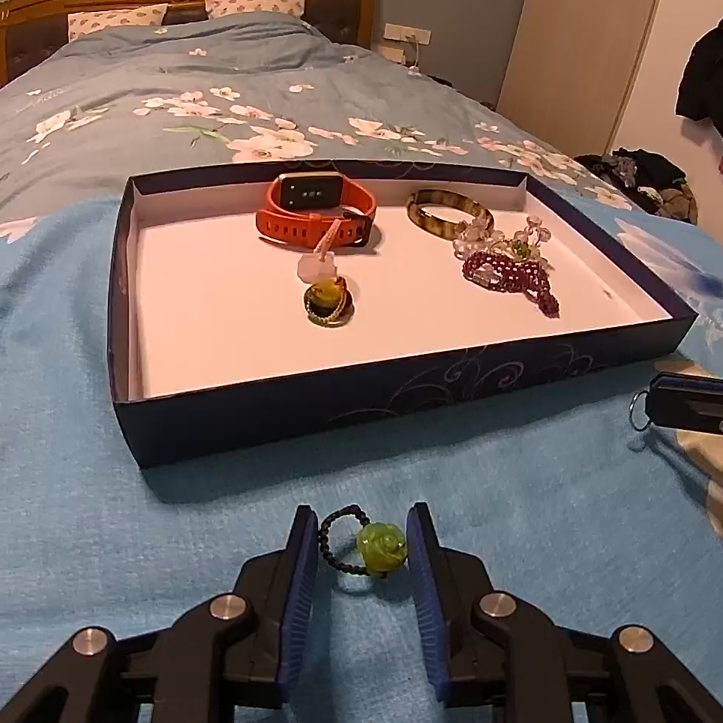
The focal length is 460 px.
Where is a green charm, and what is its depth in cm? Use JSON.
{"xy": [382, 541], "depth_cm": 12.2}
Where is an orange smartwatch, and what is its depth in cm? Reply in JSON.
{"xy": [307, 217], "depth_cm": 23.1}
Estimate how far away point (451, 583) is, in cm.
8.8
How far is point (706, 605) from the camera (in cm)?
13.2
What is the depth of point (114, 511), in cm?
12.8
